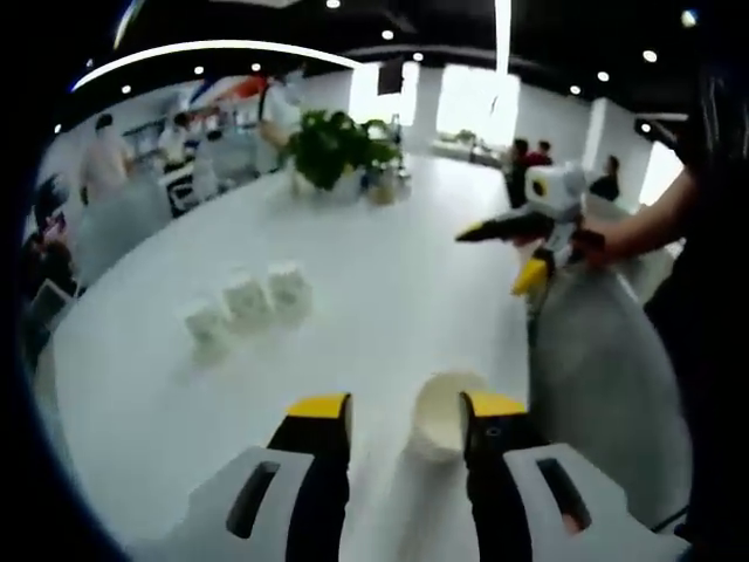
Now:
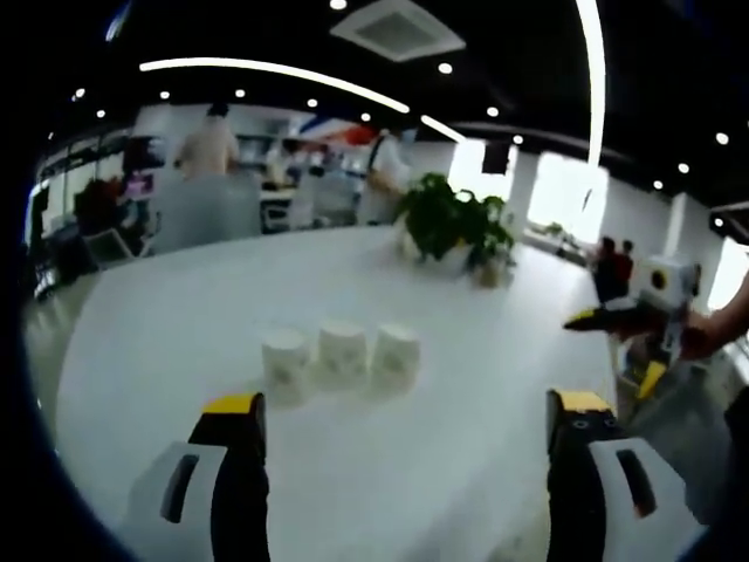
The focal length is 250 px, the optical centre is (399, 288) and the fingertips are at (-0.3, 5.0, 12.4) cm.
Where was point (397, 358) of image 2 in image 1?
[287, 291]
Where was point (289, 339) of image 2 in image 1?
[197, 305]
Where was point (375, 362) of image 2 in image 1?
[272, 299]
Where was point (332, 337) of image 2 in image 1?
[231, 291]
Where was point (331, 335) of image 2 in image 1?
[229, 290]
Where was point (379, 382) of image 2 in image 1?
[283, 315]
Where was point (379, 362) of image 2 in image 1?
[276, 298]
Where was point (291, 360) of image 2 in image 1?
[206, 321]
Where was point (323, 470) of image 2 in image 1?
[253, 402]
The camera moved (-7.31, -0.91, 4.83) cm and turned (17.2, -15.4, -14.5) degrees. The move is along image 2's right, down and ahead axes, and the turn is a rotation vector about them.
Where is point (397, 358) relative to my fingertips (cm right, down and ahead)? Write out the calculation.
In image 1: (287, 291)
Lens distortion: too large to triangulate
Depth by eye ~ 28.9 cm
Right of the camera ~ -0.3 cm
Down from the camera ~ 8.4 cm
Offset = (right, down, depth) - fingertips = (-0.3, 8.4, 28.9) - (-0.3, 5.0, 12.4) = (0.0, 3.4, 16.5) cm
Would closing now pinch that exact spot? no
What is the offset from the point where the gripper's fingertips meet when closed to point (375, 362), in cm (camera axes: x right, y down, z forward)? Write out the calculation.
In image 1: (272, 299)
Lens distortion: too large to triangulate
Depth by eye ~ 30.6 cm
Right of the camera ~ -3.1 cm
Down from the camera ~ 9.4 cm
Offset = (right, down, depth) - fingertips = (-3.1, 9.4, 30.6) - (-0.3, 5.0, 12.4) = (-2.8, 4.4, 18.2) cm
Would closing now pinch that exact spot? no
